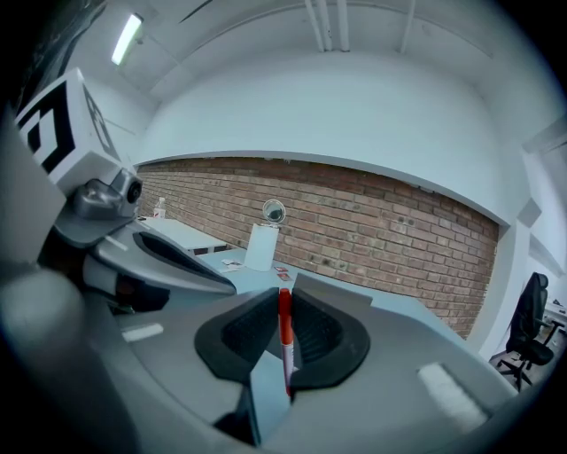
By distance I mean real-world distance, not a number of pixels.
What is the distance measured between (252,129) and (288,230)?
0.739 m

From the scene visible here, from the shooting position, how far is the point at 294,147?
2.304ft

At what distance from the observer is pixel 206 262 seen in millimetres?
526

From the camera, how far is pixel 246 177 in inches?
36.76

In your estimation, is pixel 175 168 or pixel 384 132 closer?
pixel 384 132

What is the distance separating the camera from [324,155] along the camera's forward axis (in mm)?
655

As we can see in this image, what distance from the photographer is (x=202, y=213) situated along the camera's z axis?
1.052 meters

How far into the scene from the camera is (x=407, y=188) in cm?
61.9

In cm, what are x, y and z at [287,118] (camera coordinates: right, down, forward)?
(1.5, -68.1, 72.6)

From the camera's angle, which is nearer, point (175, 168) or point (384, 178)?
point (384, 178)

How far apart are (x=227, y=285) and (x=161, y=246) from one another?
0.212 feet

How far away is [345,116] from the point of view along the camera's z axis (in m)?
0.622

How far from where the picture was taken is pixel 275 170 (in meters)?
0.870

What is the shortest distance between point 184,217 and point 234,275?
1.047 meters

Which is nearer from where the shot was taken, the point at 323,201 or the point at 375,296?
the point at 375,296

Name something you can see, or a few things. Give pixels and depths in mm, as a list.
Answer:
- pen (284, 341): 107 mm

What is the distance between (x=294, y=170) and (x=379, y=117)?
2.069 ft

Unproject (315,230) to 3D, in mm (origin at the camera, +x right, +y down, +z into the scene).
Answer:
(179, 36, 769)
